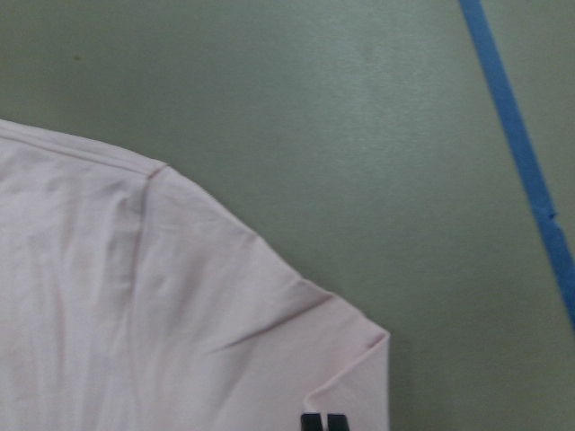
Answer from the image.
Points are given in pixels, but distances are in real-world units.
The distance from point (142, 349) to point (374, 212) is 5.3 inches.
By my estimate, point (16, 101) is 9.8 inches from the camera.
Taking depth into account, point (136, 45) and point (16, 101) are 3.1 inches apart.
